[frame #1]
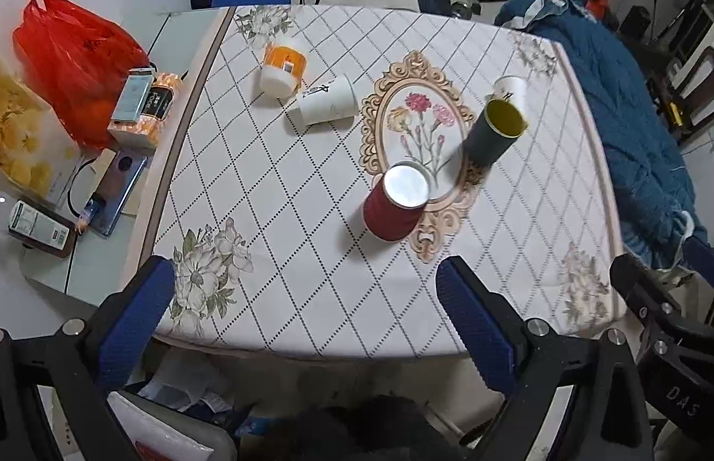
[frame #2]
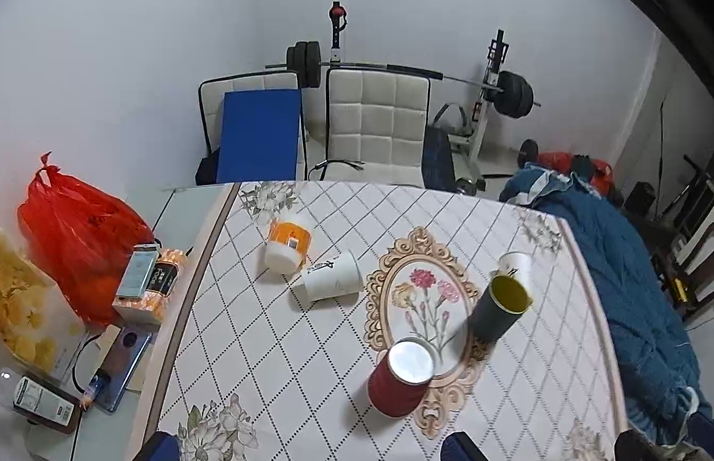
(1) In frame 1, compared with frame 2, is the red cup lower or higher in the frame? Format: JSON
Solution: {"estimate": "higher"}
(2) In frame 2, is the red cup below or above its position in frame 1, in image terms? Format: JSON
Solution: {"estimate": "below"}
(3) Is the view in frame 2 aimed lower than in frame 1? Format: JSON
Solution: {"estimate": "no"}
